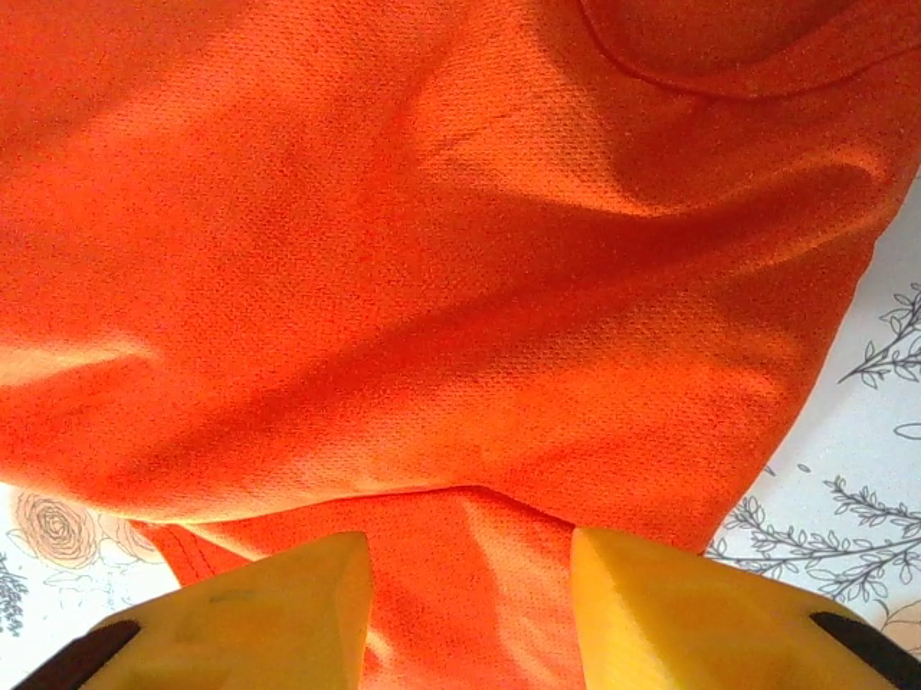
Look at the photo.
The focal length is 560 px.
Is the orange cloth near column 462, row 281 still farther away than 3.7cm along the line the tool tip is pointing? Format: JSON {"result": true}
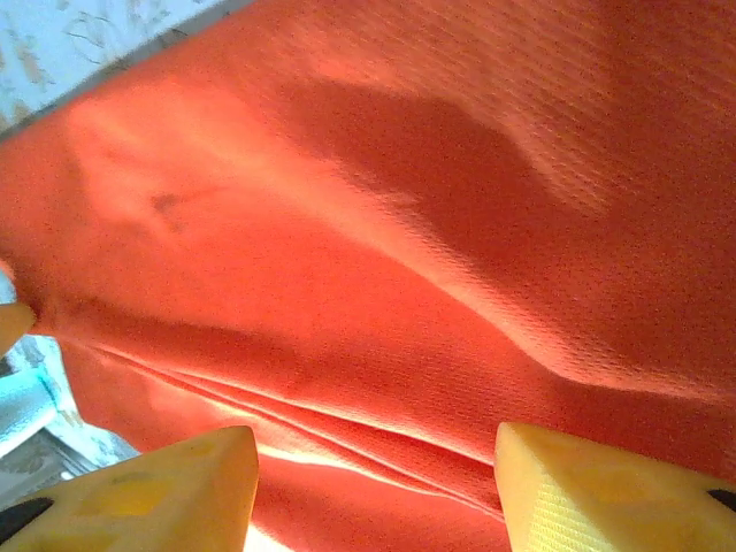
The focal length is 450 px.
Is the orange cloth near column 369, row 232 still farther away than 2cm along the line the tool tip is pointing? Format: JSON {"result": true}
